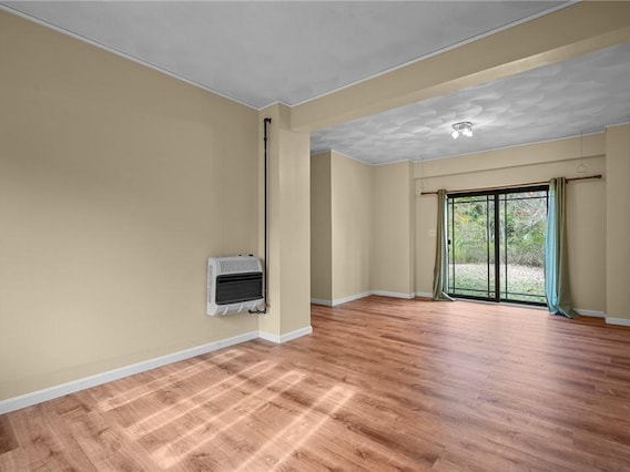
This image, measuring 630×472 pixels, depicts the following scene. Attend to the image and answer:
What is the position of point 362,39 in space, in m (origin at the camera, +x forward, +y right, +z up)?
(2.75, 0.38, 1.58)

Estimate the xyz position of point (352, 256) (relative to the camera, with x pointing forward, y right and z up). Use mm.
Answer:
(6739, 728, -406)

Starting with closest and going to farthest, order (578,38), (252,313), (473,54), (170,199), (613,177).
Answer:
(578,38) < (473,54) < (170,199) < (252,313) < (613,177)

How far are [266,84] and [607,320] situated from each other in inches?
220

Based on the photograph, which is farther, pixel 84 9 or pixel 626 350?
pixel 626 350

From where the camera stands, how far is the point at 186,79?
11.1 feet

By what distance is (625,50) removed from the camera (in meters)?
2.92

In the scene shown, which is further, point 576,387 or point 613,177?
point 613,177

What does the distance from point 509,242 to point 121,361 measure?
20.2ft

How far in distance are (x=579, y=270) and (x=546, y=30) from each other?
4.40 m

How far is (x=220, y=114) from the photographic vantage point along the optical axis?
12.2 feet

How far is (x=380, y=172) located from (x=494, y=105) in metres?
3.28

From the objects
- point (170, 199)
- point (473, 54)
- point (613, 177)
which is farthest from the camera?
point (613, 177)

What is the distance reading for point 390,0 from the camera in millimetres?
2314

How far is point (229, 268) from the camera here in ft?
11.7

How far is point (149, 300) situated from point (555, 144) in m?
6.25

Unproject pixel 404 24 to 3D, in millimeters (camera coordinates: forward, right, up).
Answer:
(2571, 668, 1585)

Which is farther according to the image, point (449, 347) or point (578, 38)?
point (449, 347)

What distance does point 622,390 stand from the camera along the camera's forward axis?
108 inches

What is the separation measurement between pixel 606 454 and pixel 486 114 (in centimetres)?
374

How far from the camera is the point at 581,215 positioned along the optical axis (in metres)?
5.43

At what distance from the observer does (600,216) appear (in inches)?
208

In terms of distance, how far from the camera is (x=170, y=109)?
3.26m
